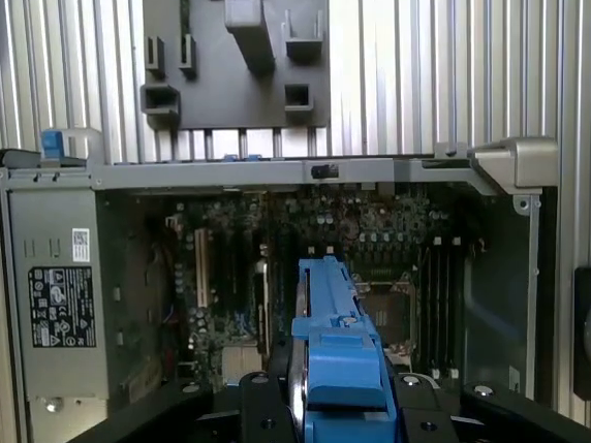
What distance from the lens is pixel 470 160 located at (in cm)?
31.3

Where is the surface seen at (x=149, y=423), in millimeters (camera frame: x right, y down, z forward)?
(-33, 46, 91)

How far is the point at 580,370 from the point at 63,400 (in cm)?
55.4

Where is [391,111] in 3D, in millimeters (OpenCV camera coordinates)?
(106, -123, 458)

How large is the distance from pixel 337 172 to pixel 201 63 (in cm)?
24.6

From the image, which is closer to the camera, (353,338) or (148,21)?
(353,338)

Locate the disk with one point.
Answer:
(337, 327)

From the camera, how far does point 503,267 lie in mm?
369

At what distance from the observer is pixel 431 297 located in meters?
0.46

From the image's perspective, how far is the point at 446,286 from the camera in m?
0.46

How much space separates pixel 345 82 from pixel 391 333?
0.937 ft

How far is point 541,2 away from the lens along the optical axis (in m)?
0.45

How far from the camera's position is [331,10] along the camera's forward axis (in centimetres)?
45.4

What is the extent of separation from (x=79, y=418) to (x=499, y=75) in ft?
1.74

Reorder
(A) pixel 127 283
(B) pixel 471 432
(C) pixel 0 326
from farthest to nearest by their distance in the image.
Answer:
(C) pixel 0 326 → (A) pixel 127 283 → (B) pixel 471 432

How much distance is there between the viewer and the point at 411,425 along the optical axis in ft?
0.30

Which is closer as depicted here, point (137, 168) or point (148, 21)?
point (137, 168)

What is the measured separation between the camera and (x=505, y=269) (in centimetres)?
36.7
